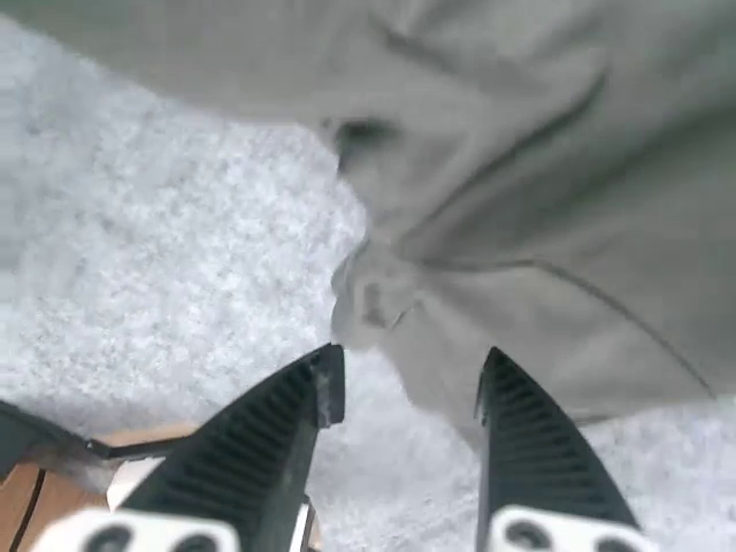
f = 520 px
The picture puts the green shirt near (506, 265) at a depth of 17.5 cm.
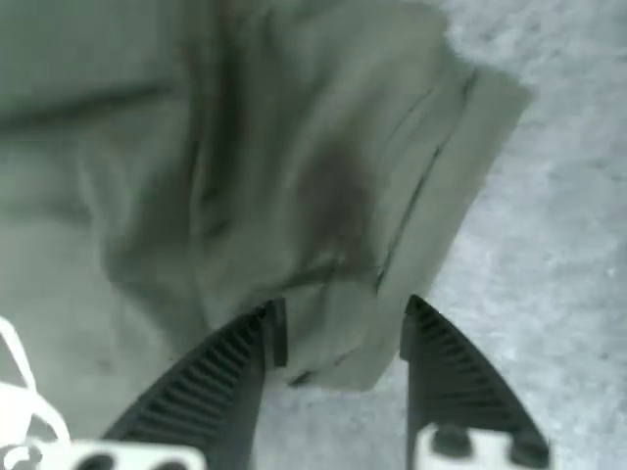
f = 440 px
The picture puts pixel (206, 70) at a depth of 12.8 cm.
